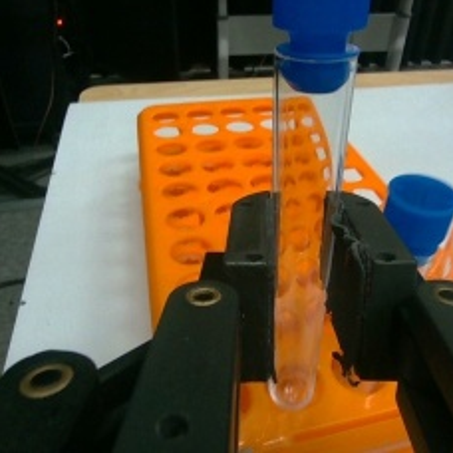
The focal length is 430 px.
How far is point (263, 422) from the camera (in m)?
0.107
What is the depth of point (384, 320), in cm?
7.6
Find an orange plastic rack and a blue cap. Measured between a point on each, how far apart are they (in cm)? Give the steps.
Orange plastic rack: pixel (205, 140), depth ≈ 25.9 cm
Blue cap: pixel (422, 203), depth ≈ 9.7 cm
Difference across the image ≈ 8.1 cm
Depth difference = 25.9 - 9.7 = 16.2 cm
Straight-line distance = √(difference across the image² + depth difference²) = √(8.1² + 16.2²) = 18.1 cm
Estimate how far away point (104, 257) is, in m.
0.243
